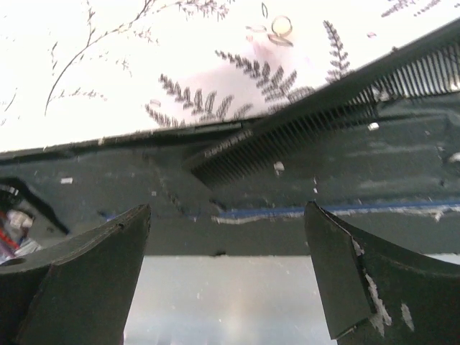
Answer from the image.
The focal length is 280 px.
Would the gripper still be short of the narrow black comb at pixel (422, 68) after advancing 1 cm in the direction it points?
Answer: Yes.
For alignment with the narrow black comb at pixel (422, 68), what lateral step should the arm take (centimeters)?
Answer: The lateral offset of the narrow black comb at pixel (422, 68) from the gripper fingertips is 7.7 cm to the right.
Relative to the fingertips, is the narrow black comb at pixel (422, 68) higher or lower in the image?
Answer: In the image, the narrow black comb at pixel (422, 68) appears higher than the fingertips.
